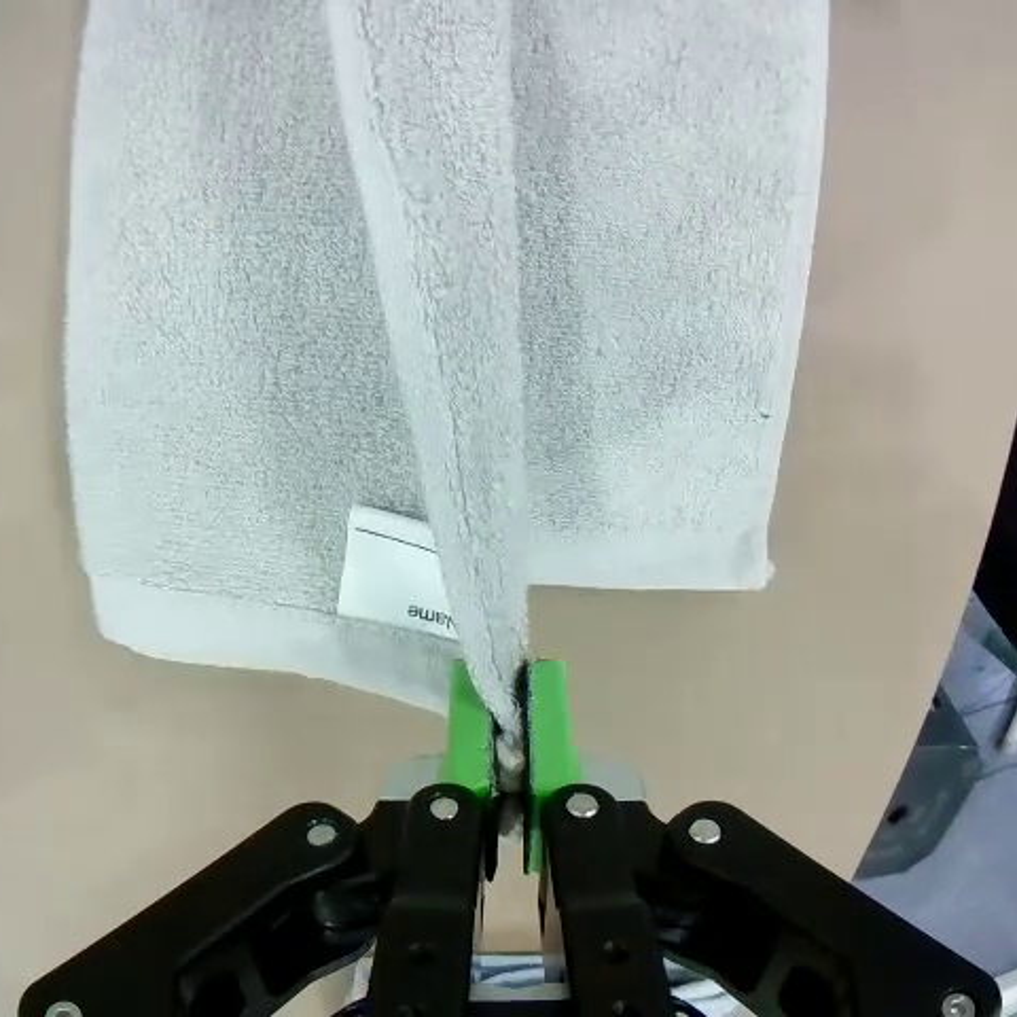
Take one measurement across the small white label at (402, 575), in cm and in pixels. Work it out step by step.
Real span: about 3.1 cm
Opposite edges: (392, 624), (415, 520)
Span in pixels = sqrt((415 - 392)^2 + (624 - 520)^2) = 107 px
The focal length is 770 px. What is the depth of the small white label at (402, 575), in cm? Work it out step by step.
Distance from the camera = focal length * real span / span in pixels = 770 * 3.1 / 107 = 22.3 cm
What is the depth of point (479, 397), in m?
0.14
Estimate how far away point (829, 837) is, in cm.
28.8
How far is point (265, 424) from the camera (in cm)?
20.2
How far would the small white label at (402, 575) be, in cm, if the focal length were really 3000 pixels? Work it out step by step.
Distance from the camera = focal length * real span / span in pixels = 3000 * 3.1 / 107 = 86.9 cm
